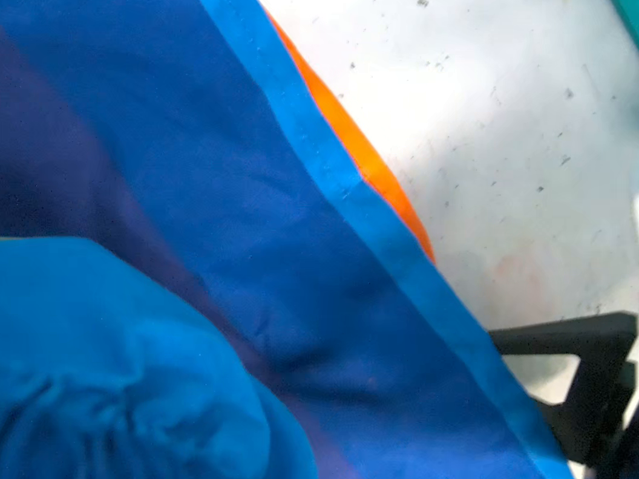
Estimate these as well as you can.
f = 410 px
Question: Which is more close to camera, the surface at (543, 474) or the surface at (411, 45)?
Answer: The surface at (543, 474) is closest.

Question: Which is further off, the surface at (111, 83) or the surface at (353, 124)?
Answer: The surface at (353, 124) is the more distant one.

Question: Estimate how far from the lens the surface at (212, 113) is.
Answer: It's 172 mm away.

Question: Range to the surface at (584, 342)?
Answer: 163 mm or so.

Question: how far away is the surface at (524, 230) from the camera in this shot
Answer: The surface at (524, 230) sits about 227 mm away.

Question: What distance is there between the surface at (584, 342) and the surface at (212, 113)?
Answer: It comes to 170 mm.

